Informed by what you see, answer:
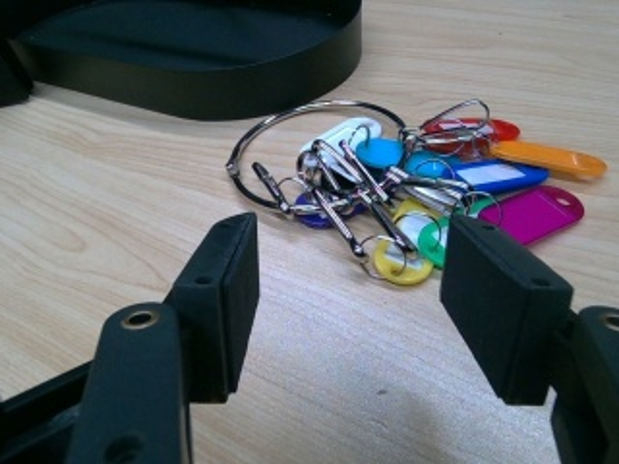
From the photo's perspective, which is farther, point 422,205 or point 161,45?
point 161,45

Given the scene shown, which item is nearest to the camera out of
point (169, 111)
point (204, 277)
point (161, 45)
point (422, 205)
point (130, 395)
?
point (130, 395)

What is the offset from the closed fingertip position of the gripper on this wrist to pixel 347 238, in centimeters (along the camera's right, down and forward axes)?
(0.3, -0.4, 4.3)

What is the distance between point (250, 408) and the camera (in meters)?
0.13

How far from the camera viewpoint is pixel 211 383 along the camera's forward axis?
0.07 metres

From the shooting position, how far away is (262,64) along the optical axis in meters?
0.21

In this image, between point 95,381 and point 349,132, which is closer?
point 95,381

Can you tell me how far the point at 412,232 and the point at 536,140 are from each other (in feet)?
0.30

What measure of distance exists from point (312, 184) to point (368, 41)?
0.16 metres

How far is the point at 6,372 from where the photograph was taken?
143 millimetres

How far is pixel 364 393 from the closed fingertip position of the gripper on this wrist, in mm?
45

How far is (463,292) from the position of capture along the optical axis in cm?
9.3

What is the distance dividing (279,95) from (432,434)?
17.9 centimetres

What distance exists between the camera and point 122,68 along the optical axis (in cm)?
23.4

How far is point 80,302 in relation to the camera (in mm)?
160

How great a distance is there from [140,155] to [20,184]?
6.1 centimetres

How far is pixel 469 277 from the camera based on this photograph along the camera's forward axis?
90mm

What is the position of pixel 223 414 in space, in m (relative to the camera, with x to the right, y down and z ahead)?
(-0.026, 0.055, 0.127)

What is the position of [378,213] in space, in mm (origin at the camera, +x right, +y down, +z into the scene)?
(27, -7, 162)

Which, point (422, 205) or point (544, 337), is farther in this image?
point (422, 205)

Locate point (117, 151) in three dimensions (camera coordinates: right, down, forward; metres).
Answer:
(-0.102, -0.043, 0.224)

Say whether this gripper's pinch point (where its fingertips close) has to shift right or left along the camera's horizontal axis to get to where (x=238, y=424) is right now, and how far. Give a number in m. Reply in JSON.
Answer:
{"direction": "left", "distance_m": 0.032}

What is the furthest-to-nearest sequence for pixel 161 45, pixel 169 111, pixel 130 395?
pixel 161 45, pixel 169 111, pixel 130 395

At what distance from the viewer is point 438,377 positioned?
128 millimetres

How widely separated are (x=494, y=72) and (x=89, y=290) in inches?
9.42

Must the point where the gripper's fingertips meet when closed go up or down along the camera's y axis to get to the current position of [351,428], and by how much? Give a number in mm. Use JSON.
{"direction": "down", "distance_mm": 50}

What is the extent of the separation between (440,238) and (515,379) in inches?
3.25
